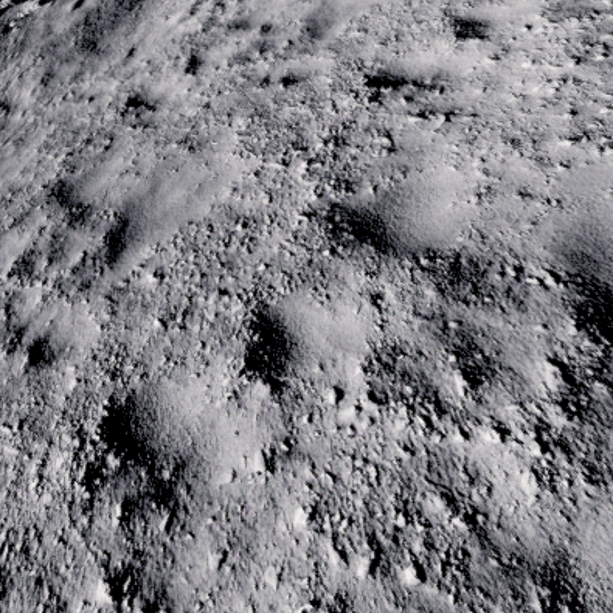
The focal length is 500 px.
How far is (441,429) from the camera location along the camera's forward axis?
98.6 inches

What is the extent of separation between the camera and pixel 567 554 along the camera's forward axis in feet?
6.66

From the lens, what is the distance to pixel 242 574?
2325 mm

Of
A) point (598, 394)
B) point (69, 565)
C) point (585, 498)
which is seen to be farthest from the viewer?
point (69, 565)

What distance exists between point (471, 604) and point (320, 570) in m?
0.62

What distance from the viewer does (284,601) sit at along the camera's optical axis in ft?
7.23

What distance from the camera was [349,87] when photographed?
521 cm

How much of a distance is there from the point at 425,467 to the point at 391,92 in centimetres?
378

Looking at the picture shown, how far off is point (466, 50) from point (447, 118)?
115 cm

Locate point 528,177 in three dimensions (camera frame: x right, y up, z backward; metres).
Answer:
(1.51, 0.89, -3.46)

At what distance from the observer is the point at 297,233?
12.8 ft

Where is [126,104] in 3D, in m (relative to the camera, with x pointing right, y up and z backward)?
(-2.76, 3.10, -7.29)

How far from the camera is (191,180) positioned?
5043mm

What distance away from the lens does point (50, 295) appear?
441 centimetres

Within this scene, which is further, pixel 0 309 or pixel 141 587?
pixel 0 309

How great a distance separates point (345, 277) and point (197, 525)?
5.80ft

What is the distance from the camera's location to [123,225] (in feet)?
15.9

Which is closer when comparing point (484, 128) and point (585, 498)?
point (585, 498)

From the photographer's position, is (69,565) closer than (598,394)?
No

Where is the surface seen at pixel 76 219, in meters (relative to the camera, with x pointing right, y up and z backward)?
(-2.53, 0.96, -5.27)

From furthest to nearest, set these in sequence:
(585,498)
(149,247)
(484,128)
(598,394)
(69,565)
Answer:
1. (149,247)
2. (484,128)
3. (69,565)
4. (598,394)
5. (585,498)

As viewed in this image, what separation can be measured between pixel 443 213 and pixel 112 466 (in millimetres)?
2707

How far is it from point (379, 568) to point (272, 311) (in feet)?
5.65
